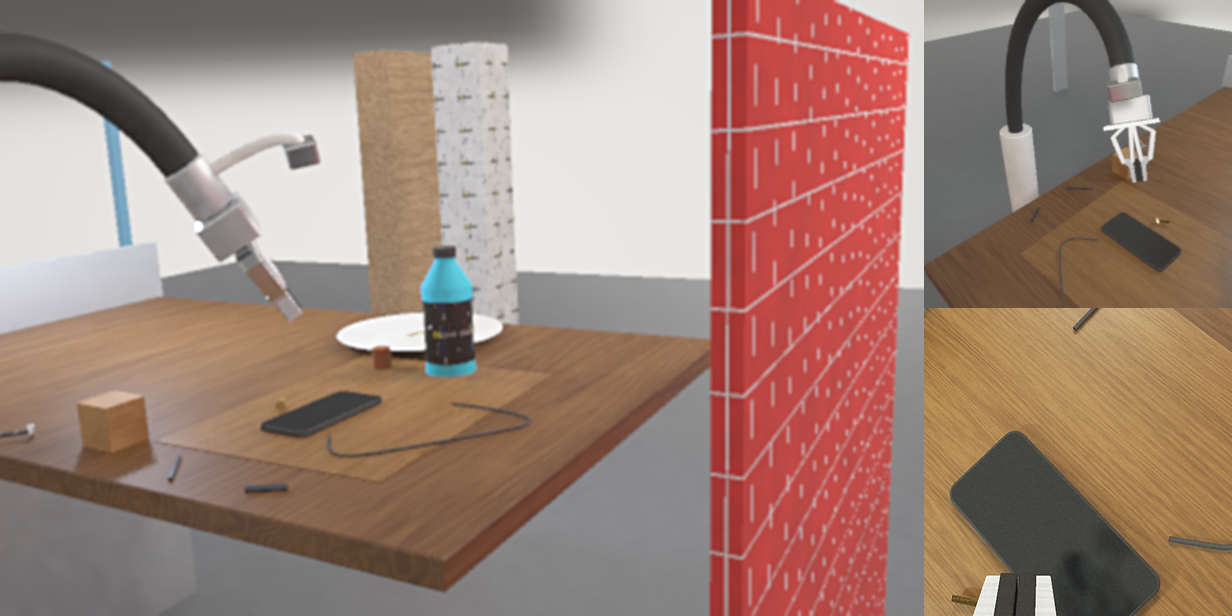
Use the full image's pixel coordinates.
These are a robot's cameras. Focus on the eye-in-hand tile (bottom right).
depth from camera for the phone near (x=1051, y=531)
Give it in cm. Roughly 27.1 cm from the viewpoint.
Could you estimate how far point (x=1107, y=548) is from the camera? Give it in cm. I'd estimate 26.7 cm.
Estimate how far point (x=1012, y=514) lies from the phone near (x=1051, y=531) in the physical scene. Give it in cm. It's about 2.9 cm.
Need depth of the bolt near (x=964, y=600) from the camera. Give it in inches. Roughly 10.5 in from the viewpoint.
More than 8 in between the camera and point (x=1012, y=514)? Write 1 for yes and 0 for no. 1
